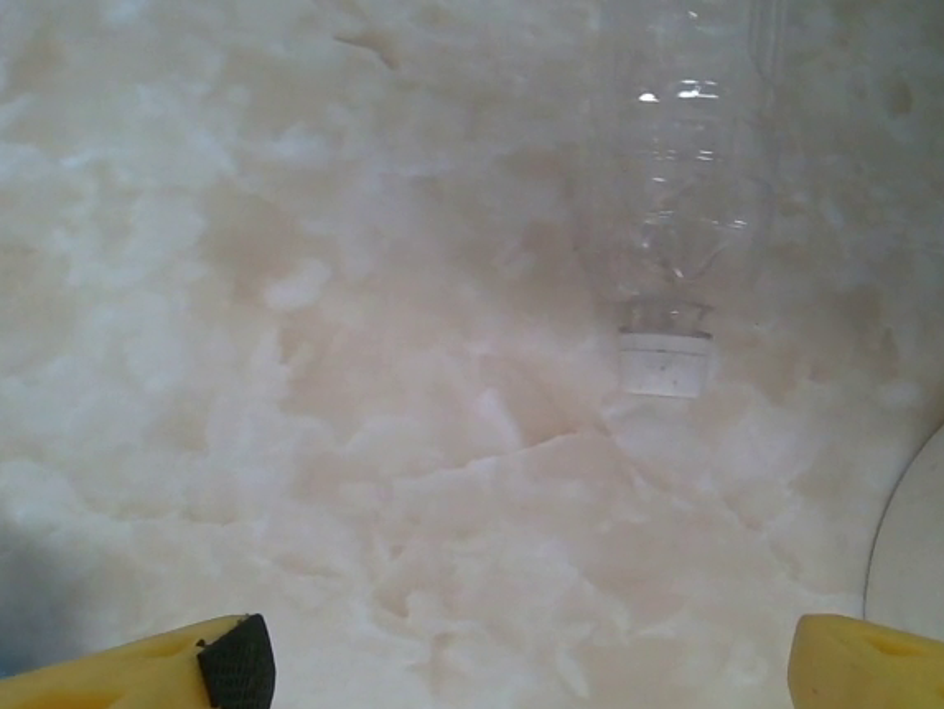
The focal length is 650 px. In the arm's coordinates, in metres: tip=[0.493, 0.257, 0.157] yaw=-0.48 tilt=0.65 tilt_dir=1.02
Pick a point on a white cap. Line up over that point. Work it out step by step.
White cap: pixel (666, 366)
Going straight down, the gripper lands at: (507, 580)
Gap right in the image ≈ 0.052 m
Gap up in the image ≈ 0.071 m
Image right, in the arm's axes = (cos(yaw), sin(yaw)) = (cos(-0.48), sin(-0.48)) = (0.887, -0.462)
Image up, in the arm's axes = (-sin(yaw), cos(yaw)) = (0.462, 0.887)
Move = gap right × image right + gap up × image up = 0.052 × (0.887, -0.462) + 0.071 × (0.462, 0.887) = (0.079, 0.039) m
New position = tip + move = (0.493, 0.257) + (0.079, 0.039) = (0.572, 0.296) m
Distance to move = √(0.079² + 0.039²) = 0.088 m
Lined up before moving (within 0.02 m)? 0.088 ≥ 0.02, so no
